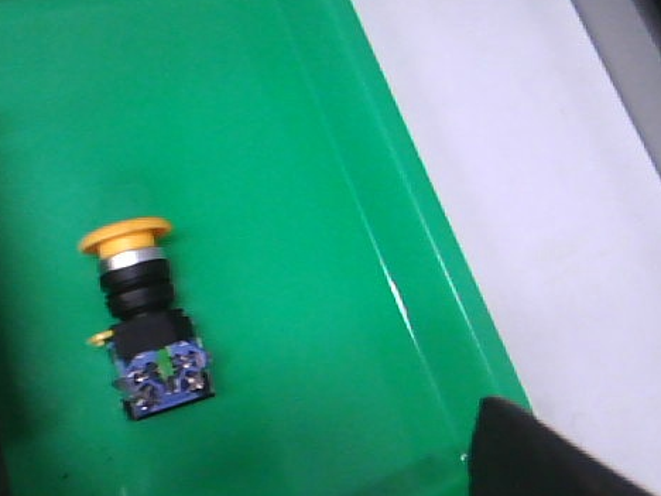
Compared with the jaws, is the green tray at pixel (x=199, y=86) on the left or the right? Answer in a sentence.
Horizontally, the green tray at pixel (x=199, y=86) is offset from the gripper to the left.

What is the remaining forward travel for the fingers to reach the green tray at pixel (x=199, y=86) (meters)? Answer in a sentence.
The approach-axis offset between the TCP and the green tray at pixel (x=199, y=86) is 0.266m.

